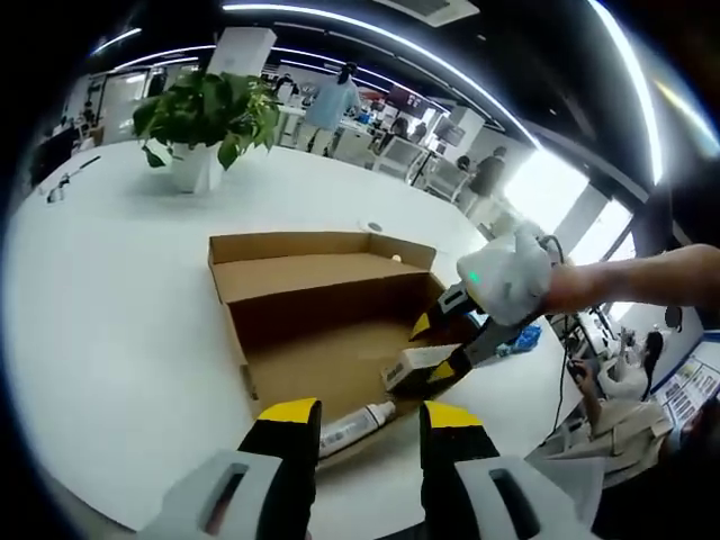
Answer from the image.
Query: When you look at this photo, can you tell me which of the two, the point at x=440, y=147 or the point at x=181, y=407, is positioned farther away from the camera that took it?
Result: the point at x=440, y=147
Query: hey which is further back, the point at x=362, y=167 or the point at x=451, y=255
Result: the point at x=362, y=167
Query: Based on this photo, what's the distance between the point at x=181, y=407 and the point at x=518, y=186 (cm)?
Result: 531.7 centimetres
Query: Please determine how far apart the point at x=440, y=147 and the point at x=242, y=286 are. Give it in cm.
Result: 372.7 centimetres
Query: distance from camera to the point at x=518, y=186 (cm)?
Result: 376.5 centimetres
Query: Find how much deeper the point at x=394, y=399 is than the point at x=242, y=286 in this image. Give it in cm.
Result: 5.8 centimetres
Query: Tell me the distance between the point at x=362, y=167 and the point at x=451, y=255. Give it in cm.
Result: 238.4 centimetres
